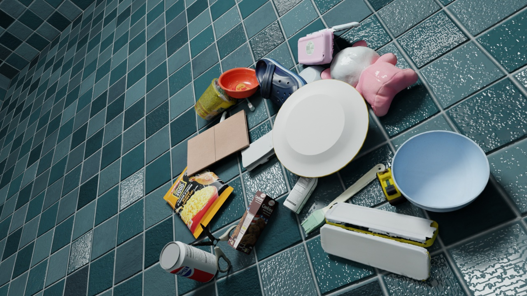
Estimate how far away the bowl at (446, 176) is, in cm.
66.7
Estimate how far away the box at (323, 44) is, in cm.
97.2
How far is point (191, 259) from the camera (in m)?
0.85
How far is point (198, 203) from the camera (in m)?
1.04
